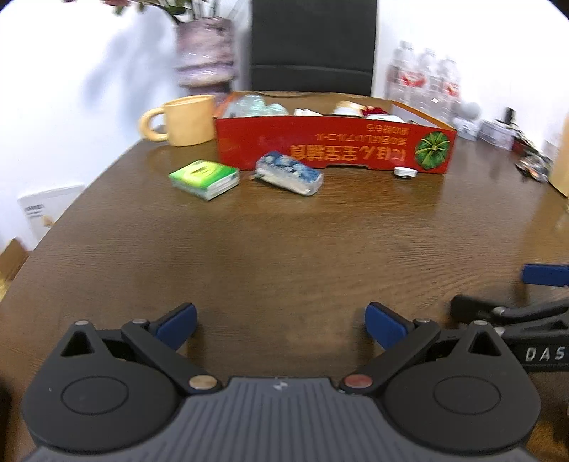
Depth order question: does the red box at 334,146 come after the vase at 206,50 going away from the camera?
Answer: Nope
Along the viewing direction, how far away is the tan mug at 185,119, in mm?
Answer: About 376 mm
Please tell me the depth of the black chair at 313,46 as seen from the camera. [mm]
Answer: About 409 mm
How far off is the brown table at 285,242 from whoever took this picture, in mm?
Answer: About 211 mm
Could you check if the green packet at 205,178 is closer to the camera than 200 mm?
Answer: Nope
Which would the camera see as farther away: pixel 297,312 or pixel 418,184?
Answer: Pixel 418,184
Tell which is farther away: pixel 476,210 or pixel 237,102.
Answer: Pixel 237,102
